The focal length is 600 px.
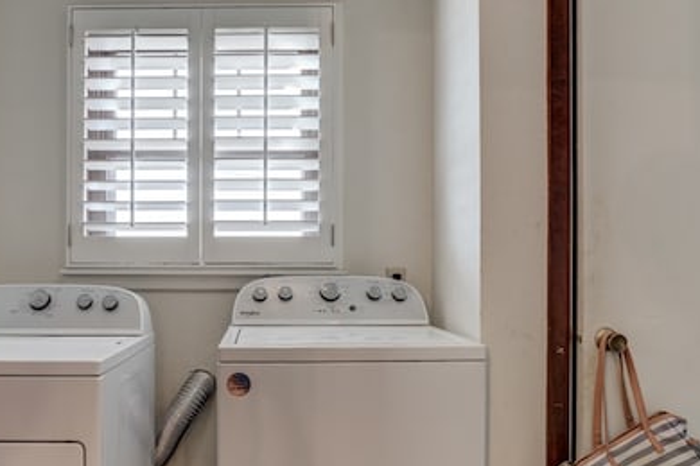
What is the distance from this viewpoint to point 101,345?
1639 mm

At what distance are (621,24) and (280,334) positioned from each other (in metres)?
1.27

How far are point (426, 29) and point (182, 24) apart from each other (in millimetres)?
927

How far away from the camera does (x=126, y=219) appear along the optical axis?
2.18 metres

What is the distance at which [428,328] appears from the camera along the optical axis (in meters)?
2.06

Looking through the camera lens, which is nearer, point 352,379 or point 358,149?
point 352,379

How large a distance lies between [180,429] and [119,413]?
0.63 metres

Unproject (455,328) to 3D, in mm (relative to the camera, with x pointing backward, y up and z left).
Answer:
(-1959, -311, -332)

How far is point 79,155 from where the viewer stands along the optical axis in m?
2.19

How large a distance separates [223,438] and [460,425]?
1.98 feet

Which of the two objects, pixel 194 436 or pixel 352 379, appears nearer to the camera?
pixel 352 379

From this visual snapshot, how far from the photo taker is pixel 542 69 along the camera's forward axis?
66.5 inches

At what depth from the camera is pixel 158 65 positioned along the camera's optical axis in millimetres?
2208

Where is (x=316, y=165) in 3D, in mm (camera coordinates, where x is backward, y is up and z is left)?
(-2256, 252, 130)

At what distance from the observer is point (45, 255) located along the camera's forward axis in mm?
2199

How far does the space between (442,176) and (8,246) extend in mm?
1660

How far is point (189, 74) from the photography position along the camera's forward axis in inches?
87.3

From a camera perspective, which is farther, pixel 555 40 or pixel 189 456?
pixel 189 456

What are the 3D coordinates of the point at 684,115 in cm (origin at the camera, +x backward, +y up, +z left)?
(-170, 31, -88)

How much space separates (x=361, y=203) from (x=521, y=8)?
900mm

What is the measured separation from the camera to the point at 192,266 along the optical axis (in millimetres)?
2203
